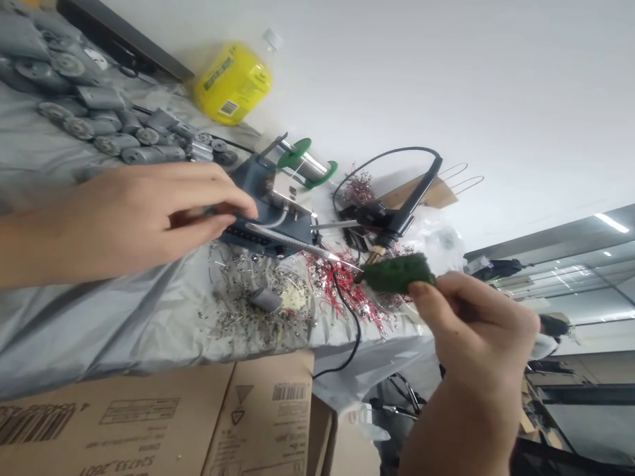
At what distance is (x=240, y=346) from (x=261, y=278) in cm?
9.4

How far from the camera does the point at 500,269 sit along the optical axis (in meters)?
1.624

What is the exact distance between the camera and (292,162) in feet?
1.074

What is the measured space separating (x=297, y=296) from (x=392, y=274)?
0.545 feet

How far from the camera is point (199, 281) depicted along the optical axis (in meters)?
0.219

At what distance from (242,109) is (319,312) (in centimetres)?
49.5

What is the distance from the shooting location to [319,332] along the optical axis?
291mm

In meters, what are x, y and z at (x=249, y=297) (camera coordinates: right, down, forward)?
(-0.076, 0.089, 0.248)

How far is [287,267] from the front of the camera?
316 mm

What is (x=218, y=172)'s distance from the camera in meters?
0.160

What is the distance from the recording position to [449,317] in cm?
15.6

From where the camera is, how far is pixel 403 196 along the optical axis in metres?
0.714

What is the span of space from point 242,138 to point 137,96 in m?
0.184

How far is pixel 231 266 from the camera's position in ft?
0.840

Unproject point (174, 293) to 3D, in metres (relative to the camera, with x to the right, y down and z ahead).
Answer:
(-0.127, 0.065, 0.198)

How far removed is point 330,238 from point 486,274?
177.8 centimetres

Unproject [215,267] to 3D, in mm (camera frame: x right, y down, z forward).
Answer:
(-112, 42, 242)
